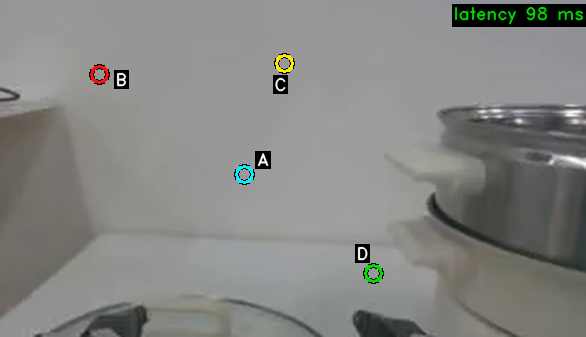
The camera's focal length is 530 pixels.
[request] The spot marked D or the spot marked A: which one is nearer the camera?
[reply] spot marked D
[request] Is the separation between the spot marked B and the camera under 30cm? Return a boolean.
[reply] false
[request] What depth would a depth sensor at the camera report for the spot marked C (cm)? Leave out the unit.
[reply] 74
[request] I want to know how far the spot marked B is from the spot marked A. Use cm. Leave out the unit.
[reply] 26
